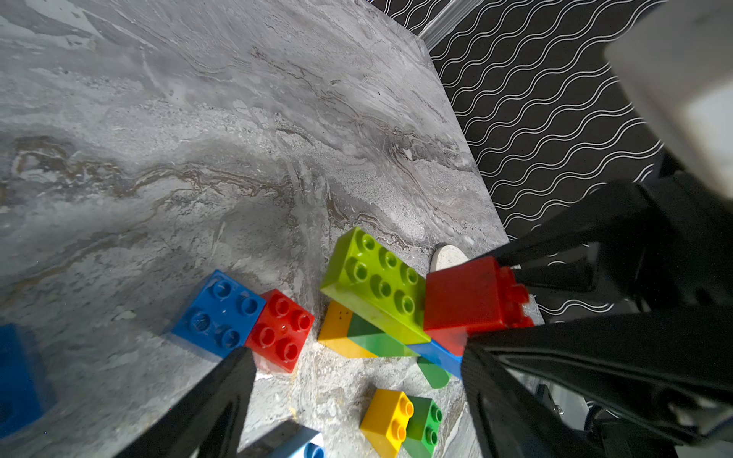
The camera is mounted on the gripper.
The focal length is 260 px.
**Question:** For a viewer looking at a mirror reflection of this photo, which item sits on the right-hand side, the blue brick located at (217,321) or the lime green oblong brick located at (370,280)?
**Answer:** the blue brick

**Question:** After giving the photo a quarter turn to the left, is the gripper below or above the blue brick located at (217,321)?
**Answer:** above

